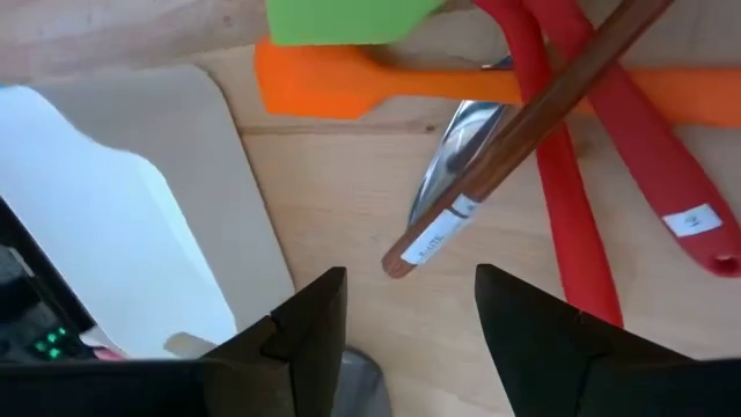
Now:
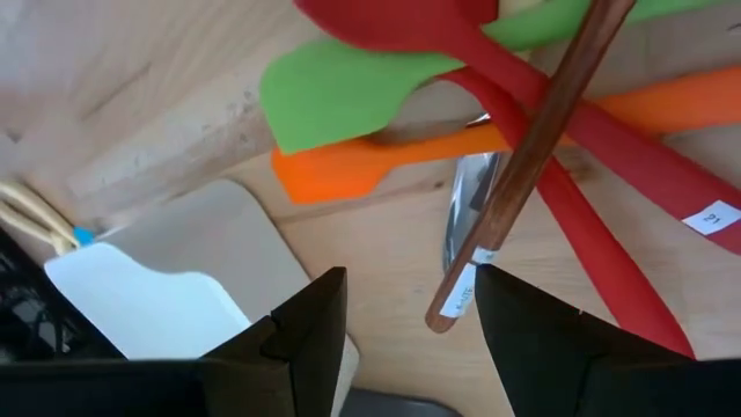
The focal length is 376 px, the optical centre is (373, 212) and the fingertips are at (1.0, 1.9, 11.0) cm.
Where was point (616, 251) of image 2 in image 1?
[592, 238]
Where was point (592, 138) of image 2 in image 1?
[610, 110]
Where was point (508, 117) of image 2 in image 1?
[532, 67]
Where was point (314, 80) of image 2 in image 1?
out of view
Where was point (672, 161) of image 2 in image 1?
[678, 154]
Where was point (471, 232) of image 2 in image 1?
[452, 184]
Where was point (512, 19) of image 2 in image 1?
out of view
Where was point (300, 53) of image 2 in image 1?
out of view
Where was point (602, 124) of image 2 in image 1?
[628, 95]
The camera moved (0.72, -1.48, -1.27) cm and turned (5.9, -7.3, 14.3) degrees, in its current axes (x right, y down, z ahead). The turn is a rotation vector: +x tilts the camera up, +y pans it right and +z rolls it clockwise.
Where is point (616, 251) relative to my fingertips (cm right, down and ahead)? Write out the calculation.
Match in image 1: (592, 238)
Lens distortion: small
Corrected for the turn = (592, 238) rotated by (-5.9, 7.3, -14.3) degrees = (667, 214)
Disparity in x = 667 - 616 = 51 px
Pixels from centre = 667 - 373 = 294 px
Depth = (focal length · move right - pixels from centre · move ahead) / disparity = (376 · 0.72 - 294 · (-1.27)) / 51 = (270.72 - (-373.38)) / 51 = 644.1 / 51 = 12.6 cm
Right of the camera = (x - centre x) · depth / focal length = (616 - 373) · 12.6 / 376 = 8.1 cm
Down from the camera = (y - centre y) · depth / focal length = (251 - 212) · 12.6 / 376 = 1.3 cm
From the fingertips = (right, down, depth) - fingertips = (8.1, 1.3, 12.6) - (1.0, 1.9, 11.0) = (7.1, -0.6, 1.6) cm
Between the fingers? no
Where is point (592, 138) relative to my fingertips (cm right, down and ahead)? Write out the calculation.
Match in image 1: (610, 110)
Lens distortion: small
Corrected for the turn = (610, 110) rotated by (-5.9, 7.3, -14.3) degrees = (643, 79)
Disparity in y = 79 - 138 = -59 px
Pixels from centre = 79 - 212 = -133 px
Depth = (focal length · move down - pixels from centre · move ahead) / disparity = (376 · (-1.48) - (-133) · (-1.27)) / (-59) = (-556.48 - 168.91) / (-59) = -725.39 / (-59) = 12.3 cm
Right of the camera = (x - centre x) · depth / focal length = (592 - 373) · 12.3 / 376 = 7.2 cm
Down from the camera = (y - centre y) · depth / focal length = (138 - 212) · 12.3 / 376 = -2.4 cm
From the fingertips = (right, down, depth) - fingertips = (7.2, -2.4, 12.3) - (1.0, 1.9, 11.0) = (6.2, -4.3, 1.3) cm
Between the fingers? no
